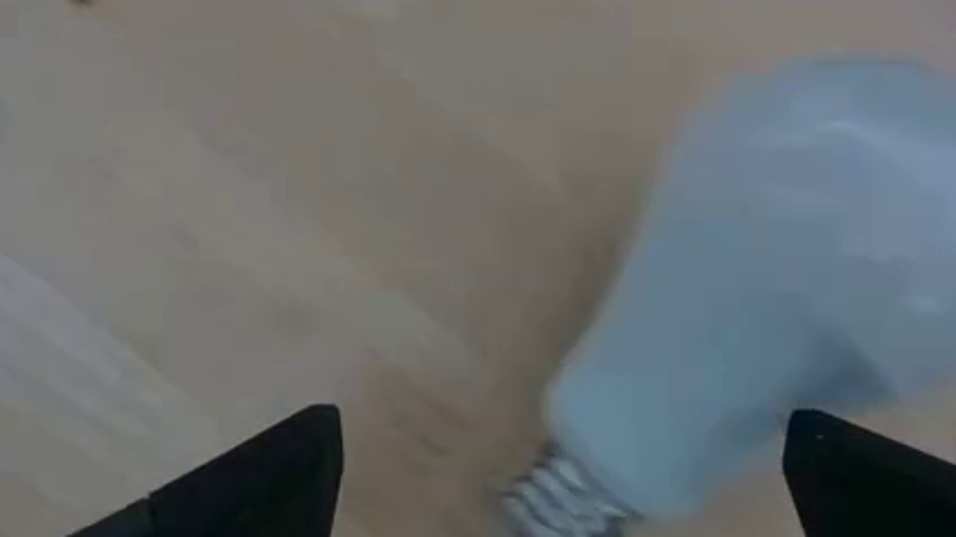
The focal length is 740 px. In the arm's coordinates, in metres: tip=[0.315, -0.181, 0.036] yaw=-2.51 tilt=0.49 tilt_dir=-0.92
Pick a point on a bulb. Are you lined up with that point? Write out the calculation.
Bulb: at (675, 389)
Spot straight below the gripper: (555, 425)
Gap right in the image: about 0.020 m
Gap up in the image: about 0.007 m
Image right, in the arm's axes = (cos(yaw), sin(yaw)) = (cos(-2.51), sin(-2.51)) = (-0.807, -0.590)
Image up, in the arm's axes = (-sin(yaw), cos(yaw)) = (0.590, -0.807)
Move = gap right * image right + gap up * image up = 0.020 * (-0.807, -0.590) + 0.007 * (0.590, -0.807) = (-0.012, -0.017) m
Goal = tip + move = (0.315, -0.181) + (-0.012, -0.017) = (0.303, -0.198) m
Distance to move = sqrt((-0.012)^2 + (-0.017)^2) = 0.021 m
Lined up (within 0.02 m)? 0.021 >= 0.02, so no
